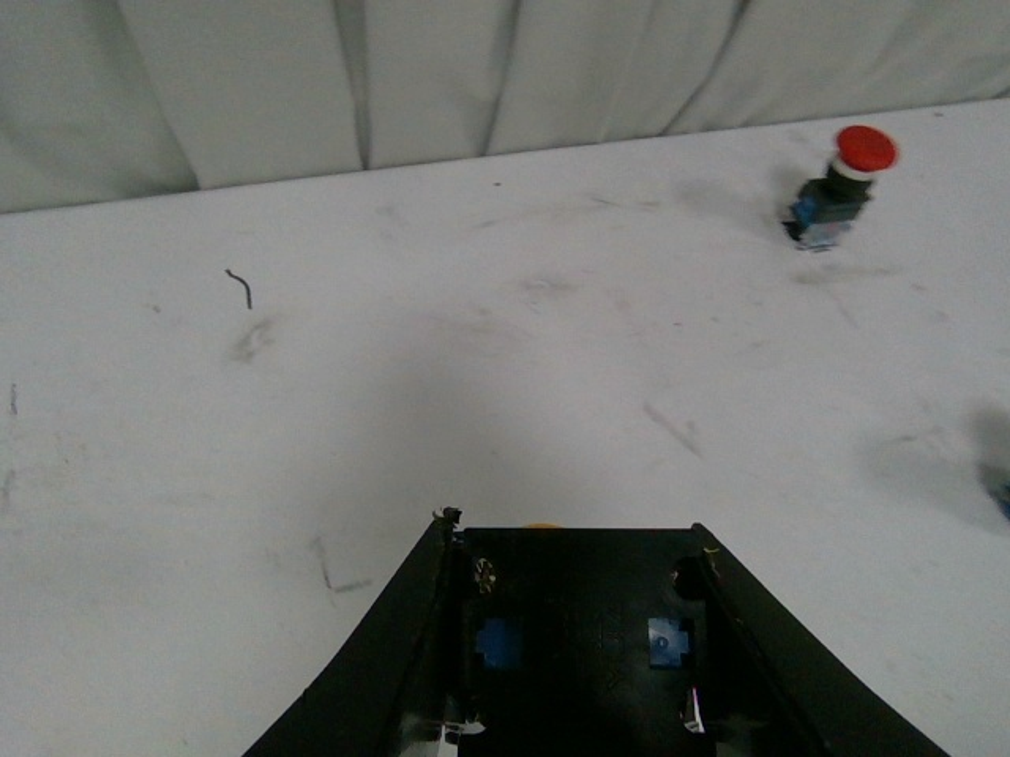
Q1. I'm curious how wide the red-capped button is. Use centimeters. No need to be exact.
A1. 4 centimeters

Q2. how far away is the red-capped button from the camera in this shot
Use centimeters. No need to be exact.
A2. 37 centimeters

